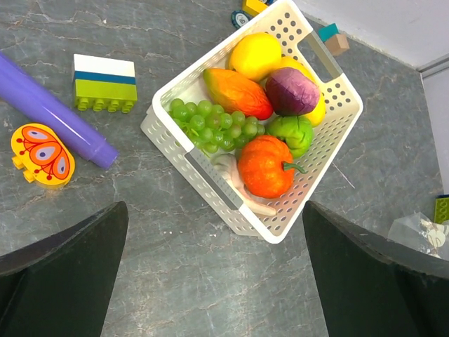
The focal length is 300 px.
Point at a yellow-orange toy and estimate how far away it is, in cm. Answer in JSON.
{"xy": [43, 157], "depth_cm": 28.2}
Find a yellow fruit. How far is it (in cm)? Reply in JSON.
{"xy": [256, 54], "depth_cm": 41.4}
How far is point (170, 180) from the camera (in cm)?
37.6
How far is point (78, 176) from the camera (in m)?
0.323
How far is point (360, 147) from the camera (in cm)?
59.0
